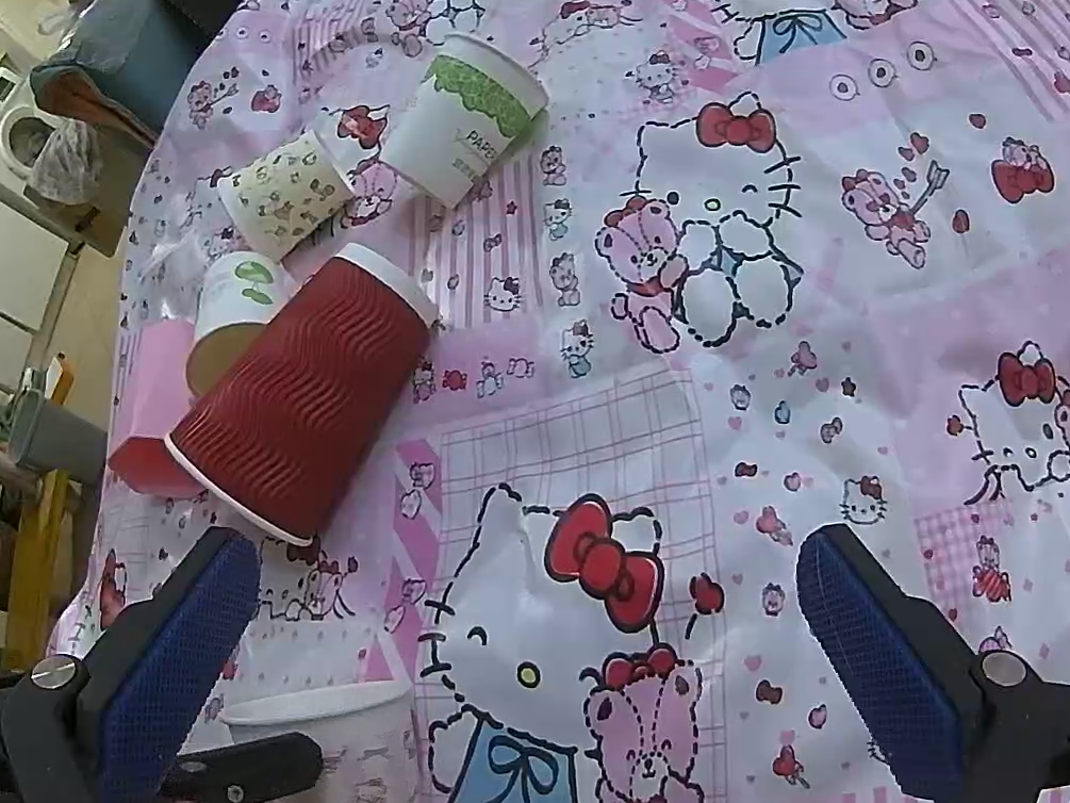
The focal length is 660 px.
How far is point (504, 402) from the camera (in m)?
0.29
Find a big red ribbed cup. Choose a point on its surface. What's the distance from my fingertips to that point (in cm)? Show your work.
Where the fingertips would meet: pixel (531, 525), depth: about 12.9 cm
Big red ribbed cup: pixel (290, 423), depth: about 27.0 cm
Forward = object depth - fingertip depth = 27.0 - 12.9 = 14.1 cm
Right of the fingertips: about -10.3 cm
Down from the fingertips: about -0.2 cm
Total distance = sqrt(forward^2 + right^2 + down^2) = sqrt(14.1^2 + (-10.3)^2 + (-0.2)^2) = 17.5 cm
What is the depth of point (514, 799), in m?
0.20
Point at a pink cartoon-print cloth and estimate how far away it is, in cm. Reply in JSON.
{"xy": [953, 196], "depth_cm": 22.5}
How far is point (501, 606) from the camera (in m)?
0.24
